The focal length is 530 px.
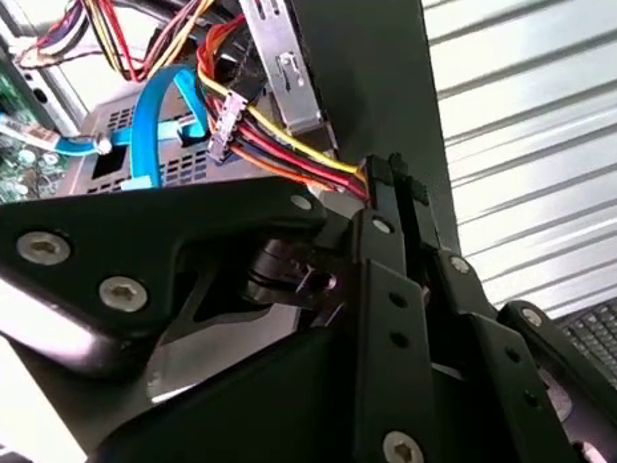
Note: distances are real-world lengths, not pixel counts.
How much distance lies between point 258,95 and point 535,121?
0.304 m

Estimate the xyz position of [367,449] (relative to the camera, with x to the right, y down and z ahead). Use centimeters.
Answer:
(0.7, 2.6, 6.2)

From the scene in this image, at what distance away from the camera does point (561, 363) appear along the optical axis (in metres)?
0.105

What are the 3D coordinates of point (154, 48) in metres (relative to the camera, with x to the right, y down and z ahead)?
(-0.068, -0.081, 0.240)

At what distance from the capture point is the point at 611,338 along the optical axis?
69.7 cm

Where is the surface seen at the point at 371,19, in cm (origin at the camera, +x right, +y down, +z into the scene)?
(1.8, -6.0, 14.7)

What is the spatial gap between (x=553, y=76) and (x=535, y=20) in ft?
0.156

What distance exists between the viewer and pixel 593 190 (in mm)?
435

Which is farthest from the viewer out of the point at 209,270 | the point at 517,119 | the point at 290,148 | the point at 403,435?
the point at 517,119

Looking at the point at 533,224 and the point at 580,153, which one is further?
the point at 533,224

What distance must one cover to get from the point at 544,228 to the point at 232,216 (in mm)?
422

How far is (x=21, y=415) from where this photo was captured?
2.85 inches

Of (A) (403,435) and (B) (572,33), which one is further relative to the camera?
(B) (572,33)

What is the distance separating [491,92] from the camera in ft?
1.196

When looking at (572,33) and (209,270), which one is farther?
(572,33)

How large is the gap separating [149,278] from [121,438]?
23 mm

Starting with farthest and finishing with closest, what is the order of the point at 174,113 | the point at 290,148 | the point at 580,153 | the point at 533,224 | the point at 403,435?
1. the point at 533,224
2. the point at 580,153
3. the point at 174,113
4. the point at 290,148
5. the point at 403,435

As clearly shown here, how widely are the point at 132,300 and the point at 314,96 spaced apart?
0.108 metres

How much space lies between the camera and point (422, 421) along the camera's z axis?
0.069 metres

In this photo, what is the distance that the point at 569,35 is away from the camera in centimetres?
34.5

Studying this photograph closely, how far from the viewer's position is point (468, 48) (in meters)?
0.342

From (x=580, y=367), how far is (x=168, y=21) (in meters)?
0.215

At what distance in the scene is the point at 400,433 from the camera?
6.6 cm
